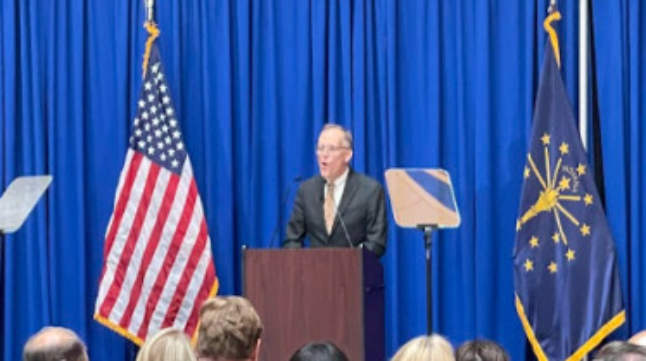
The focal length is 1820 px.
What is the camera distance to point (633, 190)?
9823mm

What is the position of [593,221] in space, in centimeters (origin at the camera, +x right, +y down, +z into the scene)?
(141, 22, 947)

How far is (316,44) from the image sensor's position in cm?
1038

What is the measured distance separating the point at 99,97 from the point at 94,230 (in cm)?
78

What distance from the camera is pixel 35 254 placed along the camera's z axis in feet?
35.2

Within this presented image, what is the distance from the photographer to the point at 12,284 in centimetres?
1075

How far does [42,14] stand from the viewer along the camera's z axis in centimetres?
1076

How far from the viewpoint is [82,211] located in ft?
34.9

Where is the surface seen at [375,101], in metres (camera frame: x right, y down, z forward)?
(0.30, -0.45, 10.33)

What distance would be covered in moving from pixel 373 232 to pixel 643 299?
5.33 feet

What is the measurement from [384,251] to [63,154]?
237 cm

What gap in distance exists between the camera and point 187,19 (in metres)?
10.5

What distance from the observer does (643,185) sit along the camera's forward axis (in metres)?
9.84

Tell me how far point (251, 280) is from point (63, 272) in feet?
7.36

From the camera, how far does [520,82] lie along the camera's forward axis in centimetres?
1004

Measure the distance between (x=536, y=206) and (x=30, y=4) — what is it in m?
3.31

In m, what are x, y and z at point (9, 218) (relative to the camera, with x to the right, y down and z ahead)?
(-1.56, 0.19, 9.07)

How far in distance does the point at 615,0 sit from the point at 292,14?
6.09 feet
